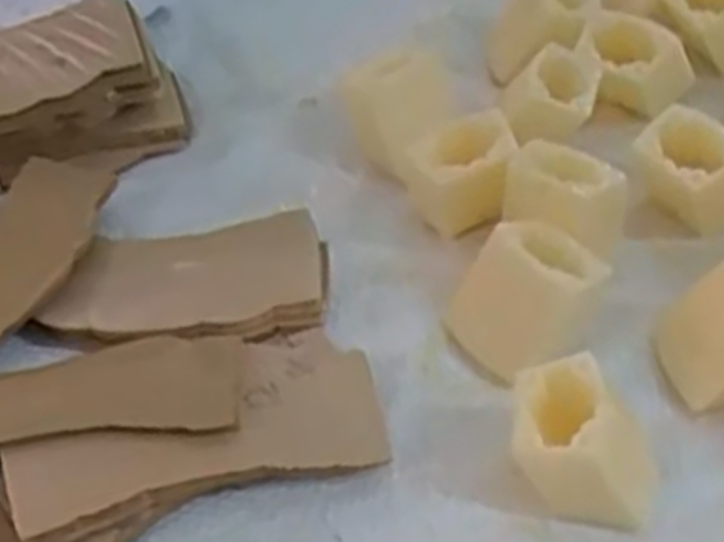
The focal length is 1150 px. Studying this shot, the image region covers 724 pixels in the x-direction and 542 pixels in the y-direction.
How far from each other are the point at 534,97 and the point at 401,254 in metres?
0.075

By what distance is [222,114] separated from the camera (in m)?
0.480

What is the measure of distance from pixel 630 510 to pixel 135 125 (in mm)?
242

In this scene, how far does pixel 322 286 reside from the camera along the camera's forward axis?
0.394 m

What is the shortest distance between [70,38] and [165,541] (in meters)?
0.209

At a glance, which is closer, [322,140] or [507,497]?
[507,497]

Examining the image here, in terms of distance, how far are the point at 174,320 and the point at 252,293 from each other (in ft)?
0.090

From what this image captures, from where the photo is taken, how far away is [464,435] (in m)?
0.355

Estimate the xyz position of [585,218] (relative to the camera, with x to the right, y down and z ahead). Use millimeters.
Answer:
(73, -17, 386)

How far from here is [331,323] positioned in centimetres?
38.6

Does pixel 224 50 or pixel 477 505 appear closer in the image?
pixel 477 505

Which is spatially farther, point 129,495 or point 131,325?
point 131,325

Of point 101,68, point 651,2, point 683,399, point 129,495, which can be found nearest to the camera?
point 129,495

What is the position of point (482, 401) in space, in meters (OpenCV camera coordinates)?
(0.039, 0.042, 0.369)

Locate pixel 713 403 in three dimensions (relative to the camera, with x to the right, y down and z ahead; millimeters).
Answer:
(108, 41, 358)

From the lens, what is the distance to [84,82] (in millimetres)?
434

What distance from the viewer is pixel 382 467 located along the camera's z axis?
344 millimetres

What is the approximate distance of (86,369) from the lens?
14.45 inches

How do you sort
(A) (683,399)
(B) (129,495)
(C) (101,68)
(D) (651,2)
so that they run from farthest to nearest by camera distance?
(D) (651,2) → (C) (101,68) → (A) (683,399) → (B) (129,495)

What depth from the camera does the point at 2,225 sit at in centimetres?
41.1

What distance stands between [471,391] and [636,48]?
6.39 inches

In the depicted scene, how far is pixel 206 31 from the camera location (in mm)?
506

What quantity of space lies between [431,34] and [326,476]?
249 millimetres
